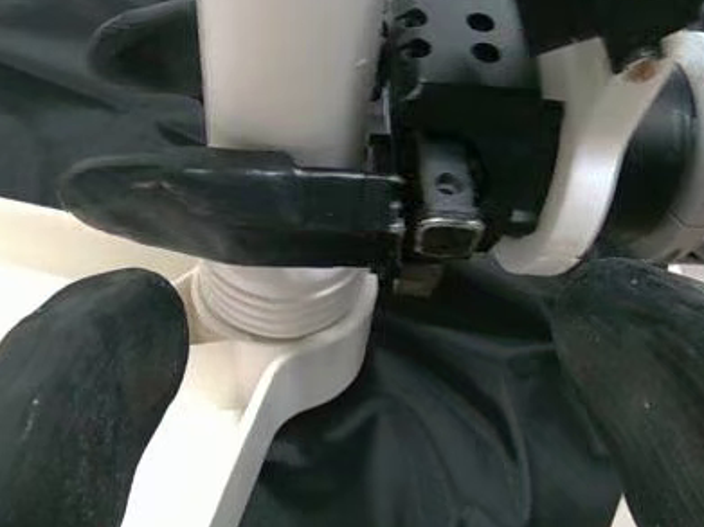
what depth is point (108,443) at
Answer:
Roughly 7.2 centimetres.
Of the two, point (481,477) and point (596,186), which is closest to the camera?
Answer:
point (596,186)
How far apart are point (649,36) and point (108,443) in real space, point to point?
Answer:
Approximately 9.4 centimetres.
In terms of distance from the camera, does point (649,36) exceed point (661,193)?
Answer:
no
